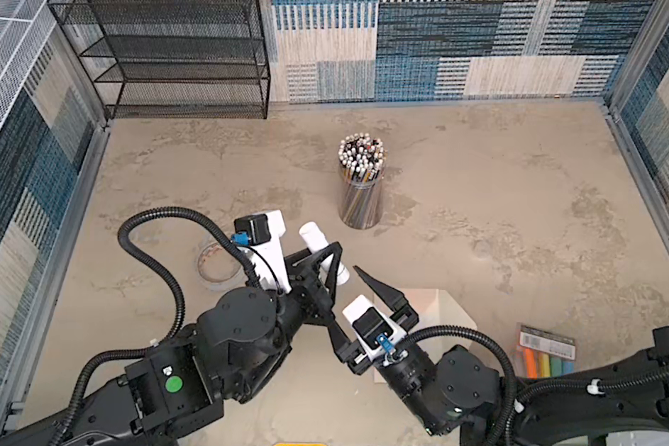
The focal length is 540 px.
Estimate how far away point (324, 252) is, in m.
0.654
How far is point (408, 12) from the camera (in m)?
1.081
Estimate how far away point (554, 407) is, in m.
0.541
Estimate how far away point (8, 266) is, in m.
0.922
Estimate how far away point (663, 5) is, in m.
1.035
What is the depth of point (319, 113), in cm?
124.4
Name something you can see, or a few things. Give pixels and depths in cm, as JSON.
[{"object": "metal cup of pencils", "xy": [360, 156], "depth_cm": 89.3}, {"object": "black wire shelf rack", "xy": [151, 38], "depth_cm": 111.7}]
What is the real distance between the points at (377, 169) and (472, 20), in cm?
41.7
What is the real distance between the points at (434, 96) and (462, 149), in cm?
16.4
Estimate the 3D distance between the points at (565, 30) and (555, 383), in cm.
79.7
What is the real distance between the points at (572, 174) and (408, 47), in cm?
42.9
